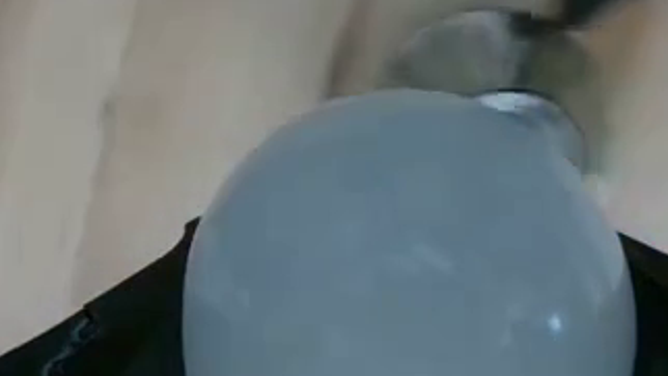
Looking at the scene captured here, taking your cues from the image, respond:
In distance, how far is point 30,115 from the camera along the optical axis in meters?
0.310

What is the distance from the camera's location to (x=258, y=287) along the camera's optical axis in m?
0.080

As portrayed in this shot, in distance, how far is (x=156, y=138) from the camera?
0.304 m

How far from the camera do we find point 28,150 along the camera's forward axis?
1.028ft

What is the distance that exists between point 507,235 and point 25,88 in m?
0.286

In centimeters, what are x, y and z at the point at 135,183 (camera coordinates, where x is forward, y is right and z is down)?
(30.9, -9.0, -0.2)

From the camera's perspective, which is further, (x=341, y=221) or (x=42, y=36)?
(x=42, y=36)

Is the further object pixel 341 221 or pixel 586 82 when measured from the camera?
pixel 586 82

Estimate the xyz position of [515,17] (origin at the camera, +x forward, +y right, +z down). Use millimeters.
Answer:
(273, 75, -70)

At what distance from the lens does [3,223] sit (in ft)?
1.054

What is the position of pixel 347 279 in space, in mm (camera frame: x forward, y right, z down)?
(78, 2, 10)

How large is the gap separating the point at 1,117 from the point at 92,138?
0.046 metres

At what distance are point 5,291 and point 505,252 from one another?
309mm

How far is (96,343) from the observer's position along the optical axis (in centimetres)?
6.8

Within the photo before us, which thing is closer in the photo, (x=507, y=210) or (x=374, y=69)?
(x=507, y=210)

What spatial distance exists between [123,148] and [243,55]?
7.1 centimetres

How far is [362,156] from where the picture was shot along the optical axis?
0.081 metres

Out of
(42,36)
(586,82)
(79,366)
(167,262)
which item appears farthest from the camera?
(42,36)

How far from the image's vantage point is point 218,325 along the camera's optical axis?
8.1 centimetres

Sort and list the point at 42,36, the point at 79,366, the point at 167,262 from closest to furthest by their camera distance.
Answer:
the point at 79,366 < the point at 167,262 < the point at 42,36

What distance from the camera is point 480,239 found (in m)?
0.077
